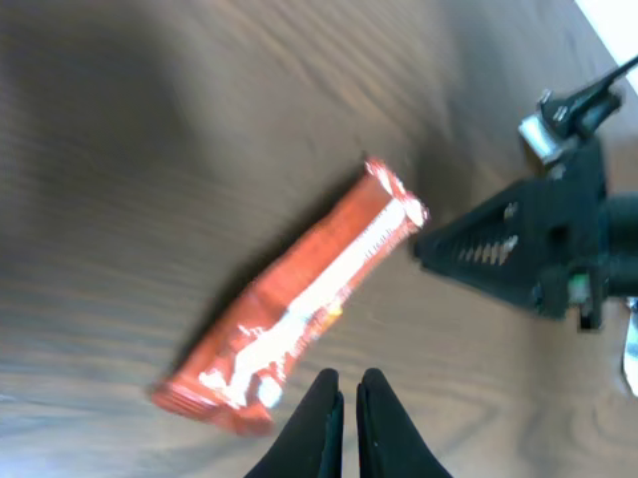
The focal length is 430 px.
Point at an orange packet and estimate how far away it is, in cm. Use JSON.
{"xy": [223, 391], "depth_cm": 18.5}
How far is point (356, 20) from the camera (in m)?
0.28
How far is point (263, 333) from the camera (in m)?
0.20
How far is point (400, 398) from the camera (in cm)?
27.7
